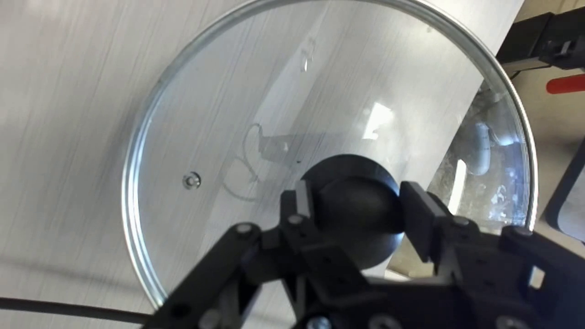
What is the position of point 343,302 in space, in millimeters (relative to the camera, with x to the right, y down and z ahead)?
(12, 33, 81)

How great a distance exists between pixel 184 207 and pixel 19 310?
19.5 centimetres

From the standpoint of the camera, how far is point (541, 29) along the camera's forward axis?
0.600 m

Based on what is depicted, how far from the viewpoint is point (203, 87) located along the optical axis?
0.297m

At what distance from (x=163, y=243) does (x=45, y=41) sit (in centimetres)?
20.7

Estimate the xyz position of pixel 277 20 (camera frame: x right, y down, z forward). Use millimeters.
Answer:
(-14, -126, 291)

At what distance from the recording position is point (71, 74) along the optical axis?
297 millimetres

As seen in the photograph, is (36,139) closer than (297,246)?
No

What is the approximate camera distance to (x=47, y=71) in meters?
0.297

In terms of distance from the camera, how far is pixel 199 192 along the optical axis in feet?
1.037

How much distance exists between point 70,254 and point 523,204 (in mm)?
383

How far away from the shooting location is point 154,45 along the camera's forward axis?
296 mm

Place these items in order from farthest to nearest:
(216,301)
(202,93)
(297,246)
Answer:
(202,93)
(297,246)
(216,301)

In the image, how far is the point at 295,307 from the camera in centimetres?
11.6

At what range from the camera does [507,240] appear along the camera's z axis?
11.7 centimetres

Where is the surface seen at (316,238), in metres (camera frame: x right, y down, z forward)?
(0.008, 0.025, 0.114)

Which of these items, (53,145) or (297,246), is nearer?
(297,246)

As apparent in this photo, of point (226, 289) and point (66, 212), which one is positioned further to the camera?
point (66, 212)

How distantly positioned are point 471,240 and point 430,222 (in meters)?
0.019

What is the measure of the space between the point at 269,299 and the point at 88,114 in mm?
246

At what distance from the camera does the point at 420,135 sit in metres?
0.313

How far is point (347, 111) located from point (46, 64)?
0.269m

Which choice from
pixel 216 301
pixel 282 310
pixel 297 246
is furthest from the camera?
pixel 282 310
